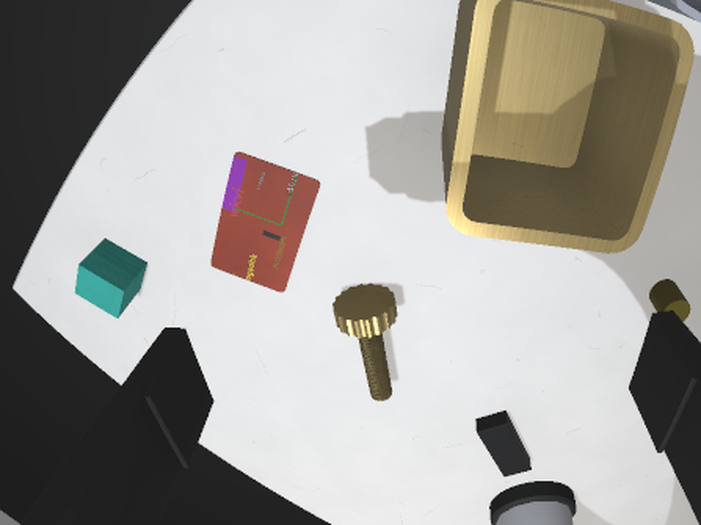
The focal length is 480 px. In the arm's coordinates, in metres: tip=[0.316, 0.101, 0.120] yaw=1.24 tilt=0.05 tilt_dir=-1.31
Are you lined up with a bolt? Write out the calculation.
Bolt: pixel (369, 318)
Spot straight below the gripper: (426, 135)
Gap right in the picture ≈ -0.034 m
Gap up in the picture ≈ -0.095 m
Picture right, in the arm's axes = (cos(yaw), sin(yaw)) = (cos(1.24), sin(1.24)) = (0.325, 0.946)
Picture up, in the arm's axes = (-sin(yaw), cos(yaw)) = (-0.946, 0.325)
Move = gap right × picture right + gap up × picture up = -0.034 × (0.325, 0.946) + (-0.095) × (-0.946, 0.325) = (0.079, -0.063) m
Goal = tip + move = (0.316, 0.101) + (0.079, -0.063) = (0.395, 0.038) m
Distance to move = √(0.079² + (-0.063)²) = 0.101 m
Lined up (within 0.02 m)? 0.101 ≥ 0.02, so no
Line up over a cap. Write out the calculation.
Cap: pixel (668, 298)
Spot straight below the gripper: (426, 135)
Gap right in the picture ≈ 0.156 m
Gap up in the picture ≈ -0.098 m
Picture right, in the arm's axes = (cos(yaw), sin(yaw)) = (cos(1.24), sin(1.24)) = (0.325, 0.946)
Picture up, in the arm's axes = (-sin(yaw), cos(yaw)) = (-0.946, 0.325)
Move = gap right × picture right + gap up × picture up = 0.156 × (0.325, 0.946) + (-0.098) × (-0.946, 0.325) = (0.143, 0.116) m
Goal = tip + move = (0.316, 0.101) + (0.143, 0.116) = (0.459, 0.217) m
Distance to move = √(0.143² + 0.116²) = 0.184 m
Lined up to begin with (within 0.02 m)? 0.184 ≥ 0.02, so no
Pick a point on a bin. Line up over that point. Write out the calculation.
Bin: pixel (559, 115)
Spot straight below the gripper: (426, 135)
Gap right in the picture ≈ 0.071 m
Gap up in the picture ≈ 0.013 m
Picture right, in the arm's axes = (cos(yaw), sin(yaw)) = (cos(1.24), sin(1.24)) = (0.325, 0.946)
Picture up, in the arm's axes = (-sin(yaw), cos(yaw)) = (-0.946, 0.325)
Move = gap right × picture right + gap up × picture up = 0.071 × (0.325, 0.946) + 0.013 × (-0.946, 0.325) = (0.011, 0.071) m
Goal = tip + move = (0.316, 0.101) + (0.011, 0.071) = (0.327, 0.172) m
Distance to move = √(0.011² + 0.071²) = 0.072 m
Lined up to begin with (within 0.02 m)? 0.072 ≥ 0.02, so no
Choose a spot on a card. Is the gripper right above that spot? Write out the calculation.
Card: pixel (262, 221)
Spot straight below the gripper: (426, 135)
Gap right in the picture ≈ -0.100 m
Gap up in the picture ≈ -0.049 m
Picture right, in the arm's axes = (cos(yaw), sin(yaw)) = (cos(1.24), sin(1.24)) = (0.325, 0.946)
Picture up, in the arm's axes = (-sin(yaw), cos(yaw)) = (-0.946, 0.325)
Move = gap right × picture right + gap up × picture up = -0.100 × (0.325, 0.946) + (-0.049) × (-0.946, 0.325) = (0.014, -0.111) m
Goal = tip + move = (0.316, 0.101) + (0.014, -0.111) = (0.330, -0.010) m
Distance to move = √(0.014² + (-0.111)²) = 0.112 m
Lined up (within 0.02 m)? 0.112 ≥ 0.02, so no
